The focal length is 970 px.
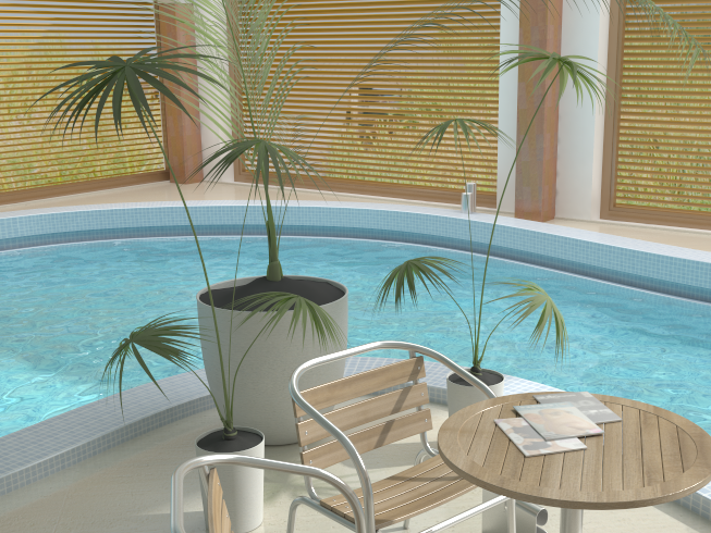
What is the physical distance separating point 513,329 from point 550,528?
3410mm

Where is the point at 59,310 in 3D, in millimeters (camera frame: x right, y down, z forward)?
(-2257, 340, 7484)

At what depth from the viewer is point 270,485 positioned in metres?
3.83

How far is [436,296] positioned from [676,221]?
2.85 metres

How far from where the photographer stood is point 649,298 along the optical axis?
24.7ft

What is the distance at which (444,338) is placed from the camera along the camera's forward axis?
658 cm

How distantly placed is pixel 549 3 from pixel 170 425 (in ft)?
19.9

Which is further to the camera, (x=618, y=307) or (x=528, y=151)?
(x=528, y=151)

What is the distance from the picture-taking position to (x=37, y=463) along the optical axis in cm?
392

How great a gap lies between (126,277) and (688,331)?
4.71 meters

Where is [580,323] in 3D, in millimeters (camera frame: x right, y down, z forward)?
(1624, 412, 6877)

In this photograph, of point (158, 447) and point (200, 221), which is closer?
point (158, 447)

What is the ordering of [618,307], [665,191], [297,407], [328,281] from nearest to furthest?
1. [297,407]
2. [328,281]
3. [618,307]
4. [665,191]

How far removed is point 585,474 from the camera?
2215 mm

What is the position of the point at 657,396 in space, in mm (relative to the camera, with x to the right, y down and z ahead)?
(1720, 742, 5412)

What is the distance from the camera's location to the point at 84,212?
10.0m

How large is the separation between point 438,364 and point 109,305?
11.6 feet

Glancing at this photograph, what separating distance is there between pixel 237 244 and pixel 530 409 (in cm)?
750

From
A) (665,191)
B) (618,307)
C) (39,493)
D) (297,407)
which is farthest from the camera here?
(665,191)

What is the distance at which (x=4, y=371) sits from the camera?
609 cm

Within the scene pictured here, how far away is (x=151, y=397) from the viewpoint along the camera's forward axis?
4609 millimetres

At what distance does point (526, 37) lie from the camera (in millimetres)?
9118

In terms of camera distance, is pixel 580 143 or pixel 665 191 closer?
pixel 580 143
